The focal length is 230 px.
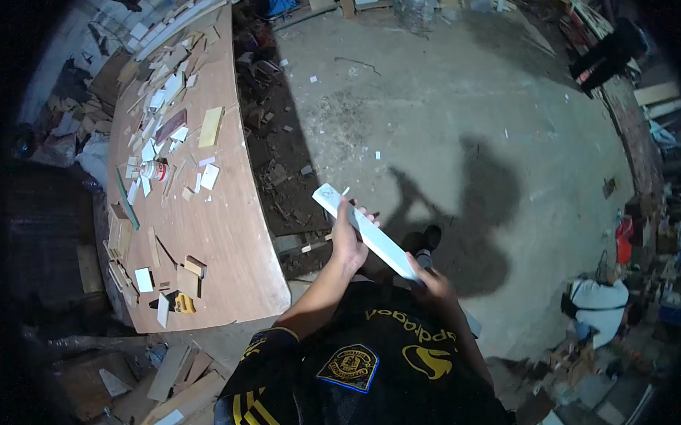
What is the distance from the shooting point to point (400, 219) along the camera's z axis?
1397 millimetres

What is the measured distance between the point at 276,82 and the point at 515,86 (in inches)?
78.79

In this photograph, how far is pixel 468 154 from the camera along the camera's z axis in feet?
4.50

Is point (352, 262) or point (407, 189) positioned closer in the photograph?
point (352, 262)

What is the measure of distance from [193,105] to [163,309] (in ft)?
3.12

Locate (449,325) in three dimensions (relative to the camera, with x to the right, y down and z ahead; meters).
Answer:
(0.208, 0.217, 0.364)

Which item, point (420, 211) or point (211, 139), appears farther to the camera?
point (420, 211)

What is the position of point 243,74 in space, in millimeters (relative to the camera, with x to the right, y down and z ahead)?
(-874, -1224, 1613)

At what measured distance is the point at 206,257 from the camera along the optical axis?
2.446 feet

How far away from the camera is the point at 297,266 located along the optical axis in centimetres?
146.1

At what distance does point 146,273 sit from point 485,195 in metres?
2.07

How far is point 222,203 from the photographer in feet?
2.44

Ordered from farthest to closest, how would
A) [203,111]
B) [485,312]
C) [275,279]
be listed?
[485,312]
[203,111]
[275,279]

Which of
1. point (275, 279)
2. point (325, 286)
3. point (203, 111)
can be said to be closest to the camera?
point (325, 286)

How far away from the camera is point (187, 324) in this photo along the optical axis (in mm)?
740

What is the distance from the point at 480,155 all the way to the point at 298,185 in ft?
4.29

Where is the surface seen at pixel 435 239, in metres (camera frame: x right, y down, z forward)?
(0.597, 0.171, 1.347)

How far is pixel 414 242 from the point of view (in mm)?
1371

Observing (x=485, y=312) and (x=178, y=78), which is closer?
(x=178, y=78)

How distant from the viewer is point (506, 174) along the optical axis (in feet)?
4.45

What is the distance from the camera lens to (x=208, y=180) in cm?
76.2

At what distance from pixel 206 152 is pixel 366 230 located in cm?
71.3

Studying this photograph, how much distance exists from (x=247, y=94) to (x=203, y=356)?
223.6 centimetres
